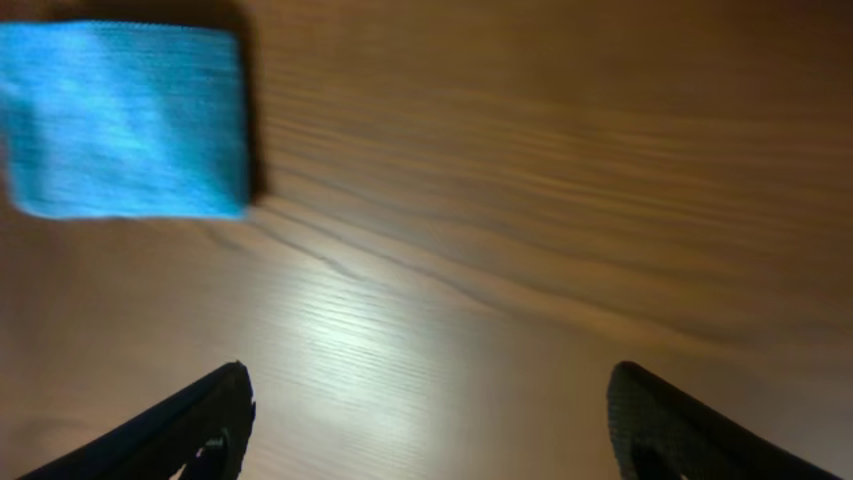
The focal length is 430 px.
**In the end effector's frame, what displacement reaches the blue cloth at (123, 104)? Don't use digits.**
left by one hundred seventy millimetres, up by thirty-nine millimetres, forward by one hundred seventy-eight millimetres

